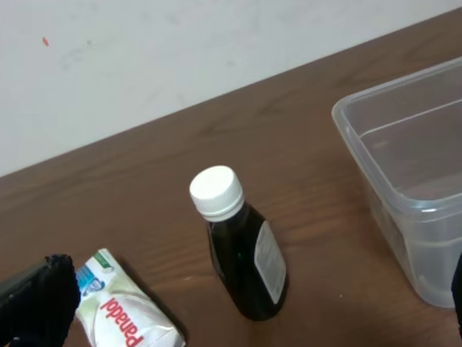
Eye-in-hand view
Q1. Should the gripper move to the right or to the left in order to pull away from the white packet at column 126, row 314?
A1. right

Q2. To reach the dark bottle at column 242, row 247 in this image, which way should the white packet at column 126, row 314 go vertically?
A2. up

Q3. With the dark bottle at column 242, row 247 as the goal, is the required motion of the white packet at column 126, row 314 to the left or to the right in the image?
A3. right

